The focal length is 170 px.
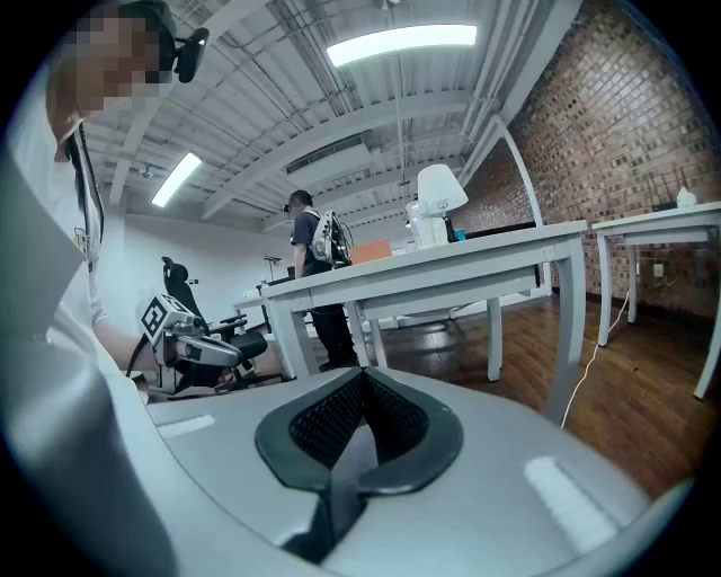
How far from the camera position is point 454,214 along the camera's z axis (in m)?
4.739

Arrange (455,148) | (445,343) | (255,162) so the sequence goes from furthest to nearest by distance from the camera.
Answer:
(455,148), (255,162), (445,343)

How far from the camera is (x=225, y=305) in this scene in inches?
127.37

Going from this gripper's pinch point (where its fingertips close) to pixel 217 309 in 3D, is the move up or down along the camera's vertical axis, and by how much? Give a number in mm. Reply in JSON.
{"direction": "down", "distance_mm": 497}

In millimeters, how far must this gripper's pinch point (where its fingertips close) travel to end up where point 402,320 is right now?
2220

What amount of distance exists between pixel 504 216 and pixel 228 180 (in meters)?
5.082

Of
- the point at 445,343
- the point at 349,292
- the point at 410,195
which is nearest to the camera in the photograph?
the point at 349,292

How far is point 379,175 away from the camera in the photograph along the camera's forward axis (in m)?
3.623

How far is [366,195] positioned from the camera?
14.537ft

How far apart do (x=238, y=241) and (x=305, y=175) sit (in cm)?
260.2

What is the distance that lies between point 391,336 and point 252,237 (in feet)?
14.889

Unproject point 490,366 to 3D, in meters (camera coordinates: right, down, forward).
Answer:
(0.714, 0.462, 0.762)

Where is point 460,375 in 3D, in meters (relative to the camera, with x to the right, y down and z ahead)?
(0.626, 0.589, 0.927)

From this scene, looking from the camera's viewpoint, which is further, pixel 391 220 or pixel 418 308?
pixel 391 220

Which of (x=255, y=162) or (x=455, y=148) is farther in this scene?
(x=455, y=148)

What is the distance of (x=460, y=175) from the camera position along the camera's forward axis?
324.3 centimetres

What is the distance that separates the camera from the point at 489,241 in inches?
10.58

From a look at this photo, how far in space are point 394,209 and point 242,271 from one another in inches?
181.60

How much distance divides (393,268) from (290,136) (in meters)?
3.028

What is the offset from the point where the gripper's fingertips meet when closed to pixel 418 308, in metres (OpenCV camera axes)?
(0.135, 0.002, 0.270)

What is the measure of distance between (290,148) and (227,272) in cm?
305.0

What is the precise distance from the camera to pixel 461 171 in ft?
10.996

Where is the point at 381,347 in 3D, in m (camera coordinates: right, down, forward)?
(0.116, 0.394, 1.014)

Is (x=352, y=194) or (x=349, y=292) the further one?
(x=352, y=194)

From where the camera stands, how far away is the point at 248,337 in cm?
114.5

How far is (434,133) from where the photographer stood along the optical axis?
2.242 m

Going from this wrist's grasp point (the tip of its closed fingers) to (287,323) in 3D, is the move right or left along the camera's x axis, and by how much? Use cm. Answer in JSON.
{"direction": "left", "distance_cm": 19.2}
